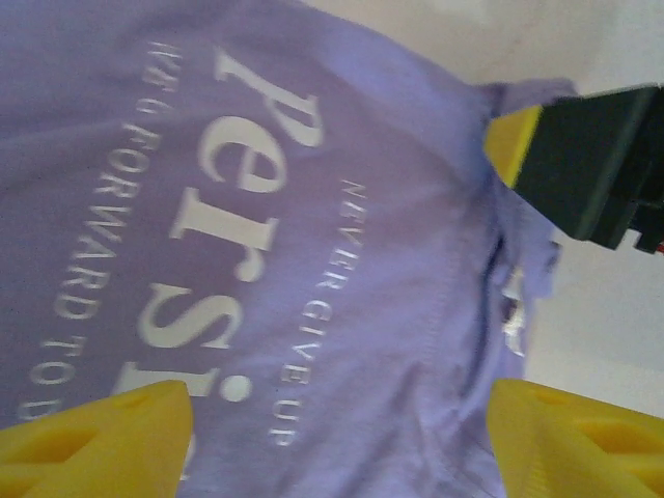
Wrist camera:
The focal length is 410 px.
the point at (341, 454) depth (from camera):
184 millimeters
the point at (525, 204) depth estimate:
216 millimeters
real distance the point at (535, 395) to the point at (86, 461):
80 millimeters
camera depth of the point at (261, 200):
168 millimeters
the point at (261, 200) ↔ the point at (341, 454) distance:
119 millimeters
